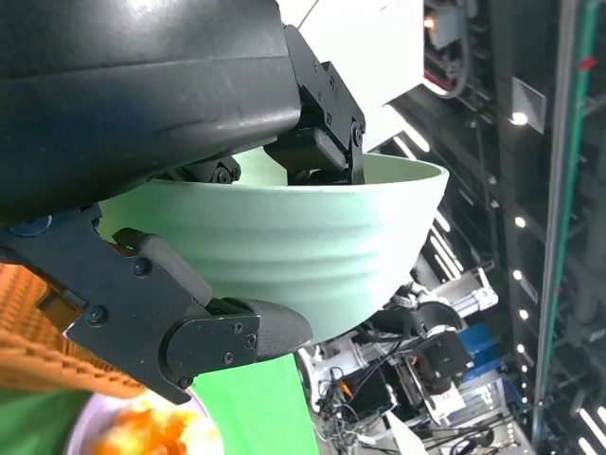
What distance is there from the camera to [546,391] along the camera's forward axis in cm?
594.5

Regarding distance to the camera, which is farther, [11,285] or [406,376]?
[406,376]

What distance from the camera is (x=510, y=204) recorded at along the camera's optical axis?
4.98m

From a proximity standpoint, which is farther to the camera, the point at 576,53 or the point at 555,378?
the point at 555,378

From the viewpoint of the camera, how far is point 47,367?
0.717ft

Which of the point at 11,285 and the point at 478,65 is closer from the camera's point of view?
the point at 11,285

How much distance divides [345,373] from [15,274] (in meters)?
2.53

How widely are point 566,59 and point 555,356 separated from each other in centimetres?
497.6

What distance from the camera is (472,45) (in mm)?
4272

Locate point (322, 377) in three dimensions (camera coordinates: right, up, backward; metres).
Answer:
(0.094, -1.098, -2.712)

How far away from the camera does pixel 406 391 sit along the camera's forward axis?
10.853 ft

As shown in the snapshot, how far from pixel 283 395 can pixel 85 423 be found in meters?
0.44

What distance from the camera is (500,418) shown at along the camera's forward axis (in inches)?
212.90

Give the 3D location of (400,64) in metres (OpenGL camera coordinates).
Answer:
(0.544, 0.980, -2.217)

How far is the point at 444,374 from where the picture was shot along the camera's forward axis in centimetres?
332.8

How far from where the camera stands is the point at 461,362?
3.34m

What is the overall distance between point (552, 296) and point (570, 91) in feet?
10.20

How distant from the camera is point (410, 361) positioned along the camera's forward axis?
10.830ft

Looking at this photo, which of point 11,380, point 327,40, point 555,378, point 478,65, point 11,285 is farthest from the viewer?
point 555,378

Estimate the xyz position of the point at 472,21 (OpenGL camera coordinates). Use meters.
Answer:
(1.828, 2.310, -4.093)

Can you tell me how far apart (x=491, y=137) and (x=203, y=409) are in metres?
5.12

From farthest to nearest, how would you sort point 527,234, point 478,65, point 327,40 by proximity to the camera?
point 527,234 > point 478,65 > point 327,40

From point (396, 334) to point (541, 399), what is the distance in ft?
17.95
